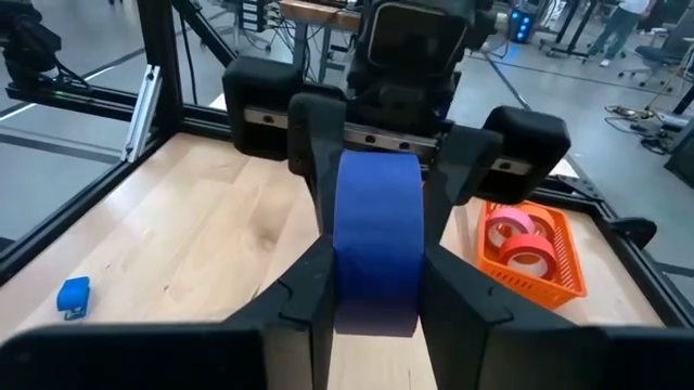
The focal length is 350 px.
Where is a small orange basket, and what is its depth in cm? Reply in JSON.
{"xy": [550, 293], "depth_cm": 37.6}
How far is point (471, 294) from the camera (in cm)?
6.8
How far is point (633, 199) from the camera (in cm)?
234.3
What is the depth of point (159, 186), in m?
0.474
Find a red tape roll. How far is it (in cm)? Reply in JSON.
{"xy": [526, 252], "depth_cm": 38.9}
